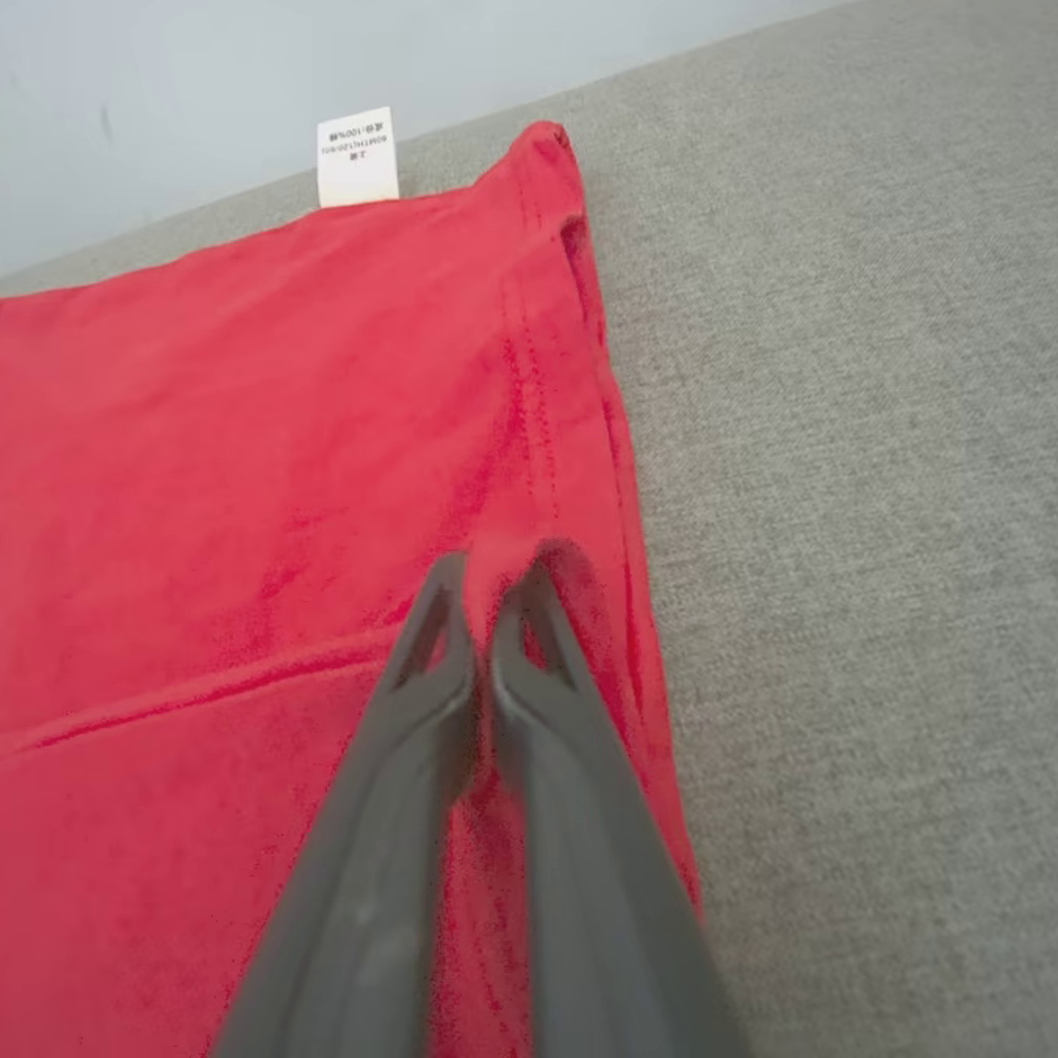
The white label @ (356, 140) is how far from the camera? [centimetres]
about 24.2 cm
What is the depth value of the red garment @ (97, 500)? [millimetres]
about 182 mm
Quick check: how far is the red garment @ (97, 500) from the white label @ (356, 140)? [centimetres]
about 14.1 cm
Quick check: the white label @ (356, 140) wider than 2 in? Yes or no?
no
